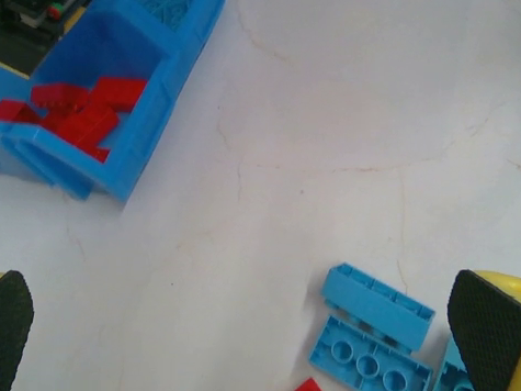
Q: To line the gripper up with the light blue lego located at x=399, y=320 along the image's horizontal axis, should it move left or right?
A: right
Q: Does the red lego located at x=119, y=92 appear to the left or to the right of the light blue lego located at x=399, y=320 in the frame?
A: left
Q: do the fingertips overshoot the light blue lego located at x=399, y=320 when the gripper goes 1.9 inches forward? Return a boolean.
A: false
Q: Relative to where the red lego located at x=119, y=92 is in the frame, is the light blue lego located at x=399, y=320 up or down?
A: down
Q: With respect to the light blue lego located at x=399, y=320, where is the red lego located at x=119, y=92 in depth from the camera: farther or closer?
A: farther
